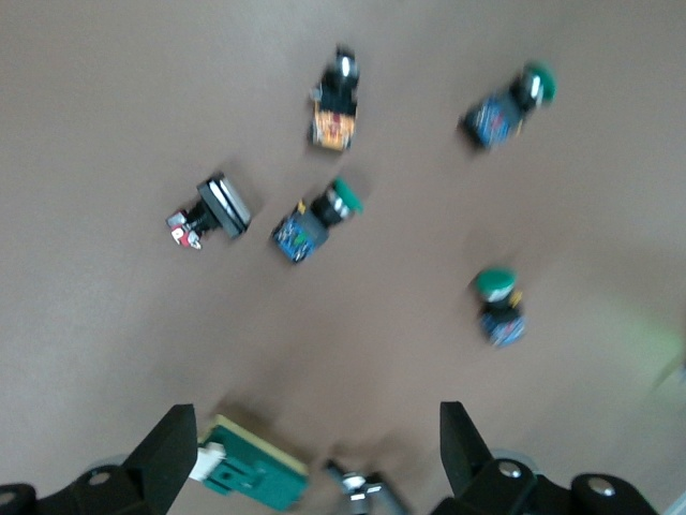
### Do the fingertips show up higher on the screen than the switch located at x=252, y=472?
yes

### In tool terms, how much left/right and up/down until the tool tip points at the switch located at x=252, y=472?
left: 7.8 cm, down: 17.4 cm

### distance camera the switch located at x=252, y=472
40.1 cm

